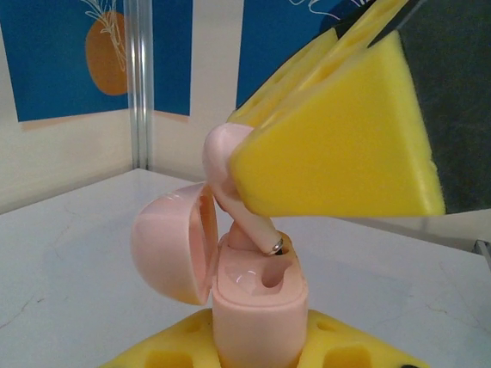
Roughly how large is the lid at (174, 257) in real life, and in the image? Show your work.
True size ≈ 2.4 cm
Endpoints: (174, 192), (174, 298)
Size in the image = 298 − 192 = 106 px
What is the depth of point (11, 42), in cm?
51.2
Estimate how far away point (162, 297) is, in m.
0.378
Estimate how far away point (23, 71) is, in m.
0.537
